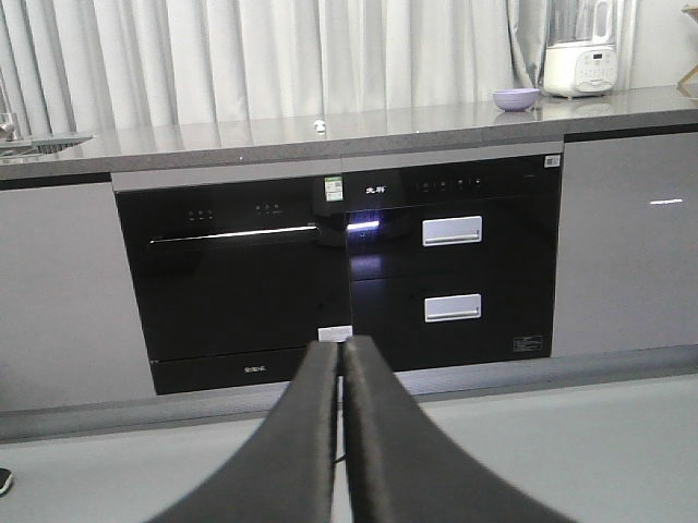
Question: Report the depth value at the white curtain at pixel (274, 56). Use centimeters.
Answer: 194.5 cm

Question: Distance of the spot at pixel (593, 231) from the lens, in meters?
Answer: 1.531 m

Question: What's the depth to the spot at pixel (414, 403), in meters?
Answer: 0.090 m

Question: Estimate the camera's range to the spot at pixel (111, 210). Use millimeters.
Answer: 1416 mm

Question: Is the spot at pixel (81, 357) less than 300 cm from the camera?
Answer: yep

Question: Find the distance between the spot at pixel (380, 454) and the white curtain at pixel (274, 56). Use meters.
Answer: 2.003 m

